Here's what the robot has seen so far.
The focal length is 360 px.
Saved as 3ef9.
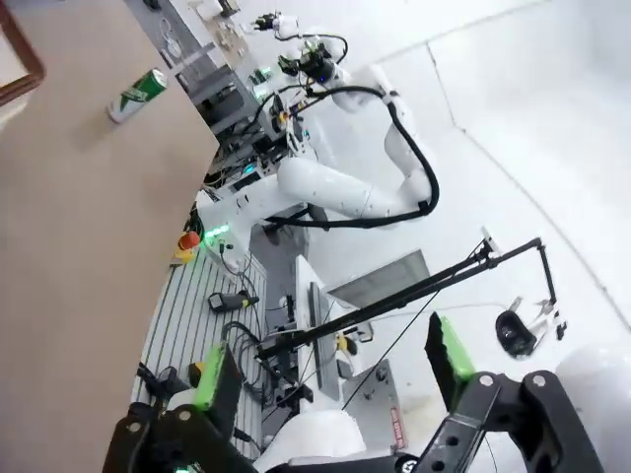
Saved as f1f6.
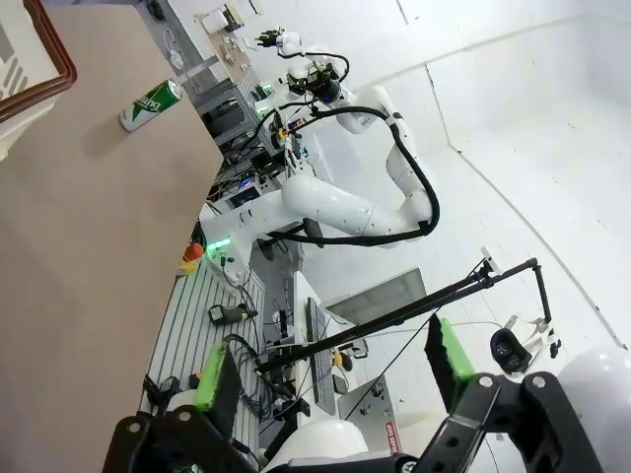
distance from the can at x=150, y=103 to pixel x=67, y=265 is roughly 14.0 inches
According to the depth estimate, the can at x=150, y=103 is 23.5 inches from the camera.
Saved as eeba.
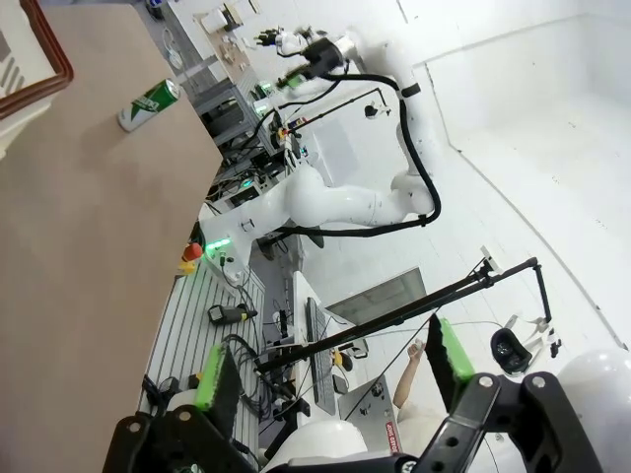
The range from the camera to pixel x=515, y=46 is 131.9 inches.
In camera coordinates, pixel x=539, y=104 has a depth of 147.0 inches.
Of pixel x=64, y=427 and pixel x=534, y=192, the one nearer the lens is pixel x=64, y=427.
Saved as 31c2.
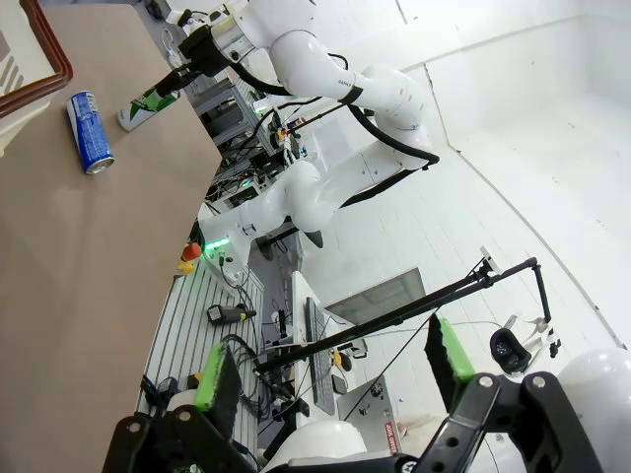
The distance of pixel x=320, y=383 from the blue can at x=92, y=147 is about 40.1 inches.
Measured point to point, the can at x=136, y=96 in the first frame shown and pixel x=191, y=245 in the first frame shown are 14.9 inches apart.
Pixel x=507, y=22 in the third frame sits 125.1 inches from the camera.
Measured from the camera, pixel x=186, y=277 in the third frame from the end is 35.8 inches away.
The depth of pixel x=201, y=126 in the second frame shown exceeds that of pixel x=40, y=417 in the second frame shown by 29.8 inches.
